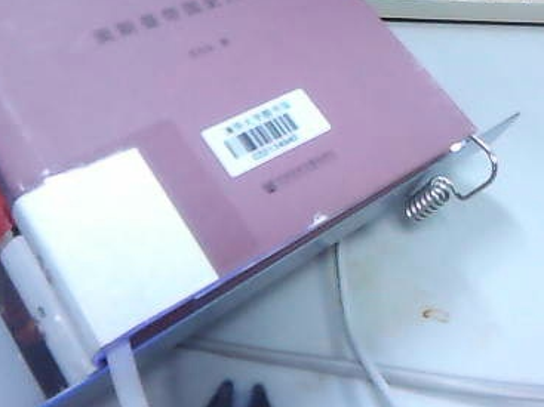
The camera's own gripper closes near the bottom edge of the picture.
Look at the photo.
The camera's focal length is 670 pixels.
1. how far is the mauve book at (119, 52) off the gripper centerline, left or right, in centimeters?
left 5.2 centimeters
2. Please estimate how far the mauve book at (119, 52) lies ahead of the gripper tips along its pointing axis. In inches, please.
about 5.3 inches
